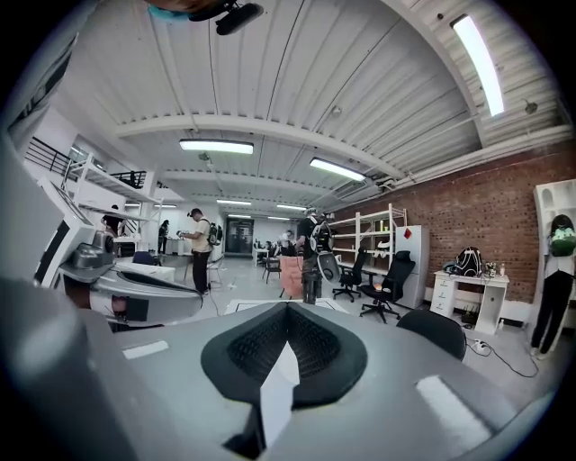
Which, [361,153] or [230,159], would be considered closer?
[361,153]

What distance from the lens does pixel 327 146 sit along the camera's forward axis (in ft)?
6.188

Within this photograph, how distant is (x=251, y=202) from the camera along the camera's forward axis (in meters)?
4.866

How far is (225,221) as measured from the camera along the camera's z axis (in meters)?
5.242

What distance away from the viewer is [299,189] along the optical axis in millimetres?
3806

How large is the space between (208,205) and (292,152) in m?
4.254

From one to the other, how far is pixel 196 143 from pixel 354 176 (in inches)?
110.10

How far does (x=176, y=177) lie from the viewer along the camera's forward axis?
2824mm

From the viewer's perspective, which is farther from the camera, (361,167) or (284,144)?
(361,167)

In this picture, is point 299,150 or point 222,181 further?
point 222,181

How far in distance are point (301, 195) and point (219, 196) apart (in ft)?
10.319

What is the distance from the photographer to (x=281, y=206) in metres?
4.976

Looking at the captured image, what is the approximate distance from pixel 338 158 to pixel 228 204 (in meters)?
4.227

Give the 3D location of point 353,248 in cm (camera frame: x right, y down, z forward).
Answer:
(185.0, 37.5, 364.5)

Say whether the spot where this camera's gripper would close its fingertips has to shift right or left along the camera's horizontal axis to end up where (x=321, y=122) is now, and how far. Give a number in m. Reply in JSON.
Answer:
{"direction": "right", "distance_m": 0.498}

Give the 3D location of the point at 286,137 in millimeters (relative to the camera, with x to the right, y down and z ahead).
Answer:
(-21, -1435, 1752)

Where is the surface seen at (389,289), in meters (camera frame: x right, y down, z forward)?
(1.609, 0.869, 1.792)

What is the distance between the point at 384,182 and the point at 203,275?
14.636 feet

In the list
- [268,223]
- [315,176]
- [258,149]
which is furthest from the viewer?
[268,223]

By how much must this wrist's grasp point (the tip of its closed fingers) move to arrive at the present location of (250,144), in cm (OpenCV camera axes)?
(-54.1, -137.7, 163.9)

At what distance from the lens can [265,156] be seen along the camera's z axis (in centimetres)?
257.6

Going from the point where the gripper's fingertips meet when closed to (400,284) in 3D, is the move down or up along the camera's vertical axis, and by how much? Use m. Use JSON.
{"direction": "down", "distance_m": 0.678}

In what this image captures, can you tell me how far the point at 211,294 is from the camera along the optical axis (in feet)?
8.124

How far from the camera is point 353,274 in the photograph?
2628 millimetres

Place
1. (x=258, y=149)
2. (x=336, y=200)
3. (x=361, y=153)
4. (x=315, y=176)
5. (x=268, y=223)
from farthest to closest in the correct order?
(x=268, y=223), (x=336, y=200), (x=315, y=176), (x=258, y=149), (x=361, y=153)

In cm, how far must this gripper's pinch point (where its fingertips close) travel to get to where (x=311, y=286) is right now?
60.6

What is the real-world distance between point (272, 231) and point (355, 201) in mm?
3268
